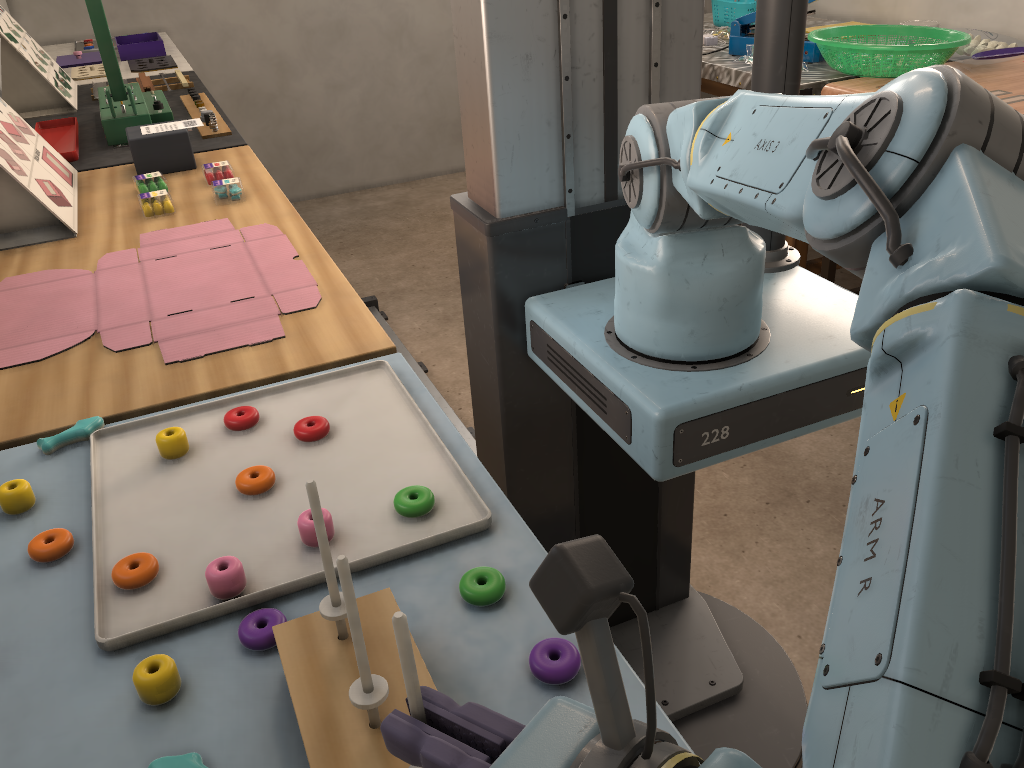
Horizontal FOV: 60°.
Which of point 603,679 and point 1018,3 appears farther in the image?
point 1018,3

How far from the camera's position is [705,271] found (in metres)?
0.812

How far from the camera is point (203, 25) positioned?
367.7 centimetres

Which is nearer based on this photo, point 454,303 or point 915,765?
point 915,765

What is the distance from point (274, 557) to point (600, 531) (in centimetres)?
62.7

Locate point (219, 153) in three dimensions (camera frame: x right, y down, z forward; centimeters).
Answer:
(-60.4, -47.6, 182.0)

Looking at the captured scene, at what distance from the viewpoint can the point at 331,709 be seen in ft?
1.682

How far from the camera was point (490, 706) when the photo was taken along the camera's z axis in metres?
0.557

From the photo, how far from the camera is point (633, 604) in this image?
0.958 feet

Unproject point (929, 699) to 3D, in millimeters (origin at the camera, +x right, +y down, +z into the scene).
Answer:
(124, 93, 261)

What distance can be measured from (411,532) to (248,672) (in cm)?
16.6

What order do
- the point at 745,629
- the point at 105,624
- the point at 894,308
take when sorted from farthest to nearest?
the point at 745,629 → the point at 105,624 → the point at 894,308

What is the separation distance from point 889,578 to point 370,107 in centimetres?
411.5

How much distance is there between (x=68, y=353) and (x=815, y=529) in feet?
4.910

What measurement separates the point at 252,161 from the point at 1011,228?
162.2 centimetres

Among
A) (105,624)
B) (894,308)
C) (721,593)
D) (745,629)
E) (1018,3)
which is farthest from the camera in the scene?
(1018,3)

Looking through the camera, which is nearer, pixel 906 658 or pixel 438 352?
pixel 906 658

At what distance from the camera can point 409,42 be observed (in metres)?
4.042

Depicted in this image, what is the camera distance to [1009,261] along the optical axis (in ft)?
1.043

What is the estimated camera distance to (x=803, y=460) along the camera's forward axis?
2.117 meters

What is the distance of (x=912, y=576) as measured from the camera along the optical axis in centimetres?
28.1

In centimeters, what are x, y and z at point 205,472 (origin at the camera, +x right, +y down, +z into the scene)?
(-27.8, 8.0, 79.8)

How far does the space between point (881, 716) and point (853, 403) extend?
2.135 feet
